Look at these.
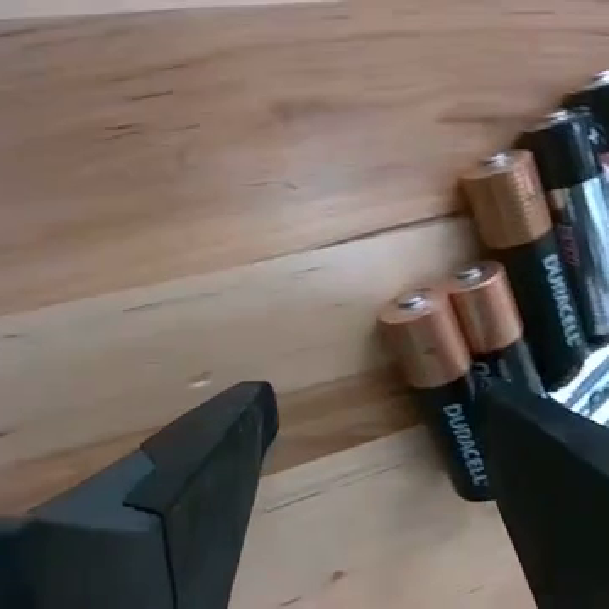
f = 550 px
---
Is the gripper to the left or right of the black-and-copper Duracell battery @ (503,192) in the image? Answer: left
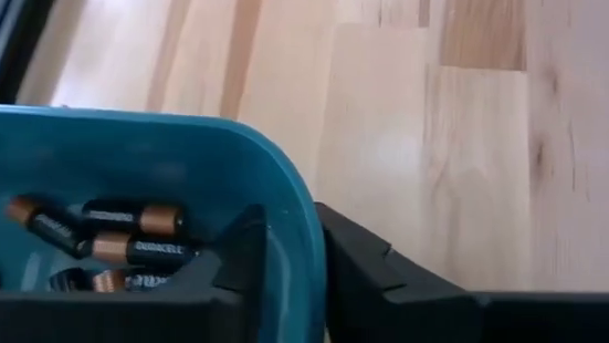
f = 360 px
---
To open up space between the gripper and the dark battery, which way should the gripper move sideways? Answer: right
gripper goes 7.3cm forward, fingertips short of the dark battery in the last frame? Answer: No
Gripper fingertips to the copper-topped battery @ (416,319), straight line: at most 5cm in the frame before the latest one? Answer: Yes
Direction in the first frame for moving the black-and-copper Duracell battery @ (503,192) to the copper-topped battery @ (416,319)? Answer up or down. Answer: down
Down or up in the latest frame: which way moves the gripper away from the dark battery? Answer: up
